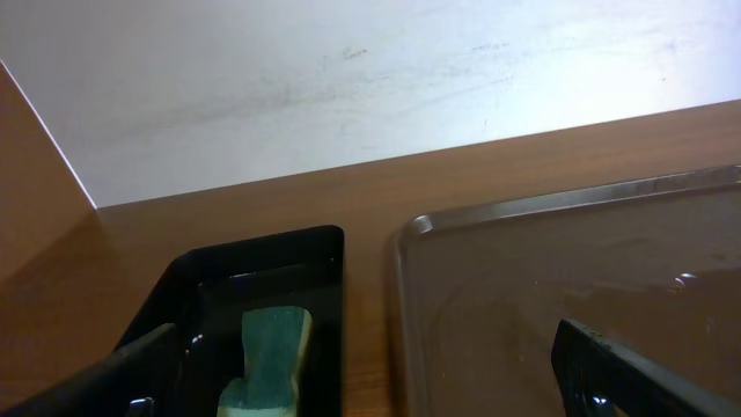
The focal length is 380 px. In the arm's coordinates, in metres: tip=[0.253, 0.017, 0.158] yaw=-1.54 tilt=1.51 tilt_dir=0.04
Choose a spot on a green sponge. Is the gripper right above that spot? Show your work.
Green sponge: pixel (261, 395)
Going straight down, the gripper lands: below the picture
Error right in the picture ≈ -0.098 m
Error up in the picture ≈ 0.087 m
Picture right, in the arm's axes = (cos(yaw), sin(yaw)) = (cos(-1.54), sin(-1.54)) = (0.031, -1.000)
Picture up, in the arm's axes = (-sin(yaw), cos(yaw)) = (1.000, 0.031)
Move = error right * picture right + error up * picture up = -0.098 * (0.031, -1.000) + 0.087 * (1.000, 0.031) = (0.084, 0.101) m
Target = tip + move = (0.253, 0.017) + (0.084, 0.101) = (0.337, 0.118) m
Distance to move = sqrt(0.084^2 + 0.101^2) = 0.131 m
Lined up (within 0.02 m)? 0.131 >= 0.02, so no
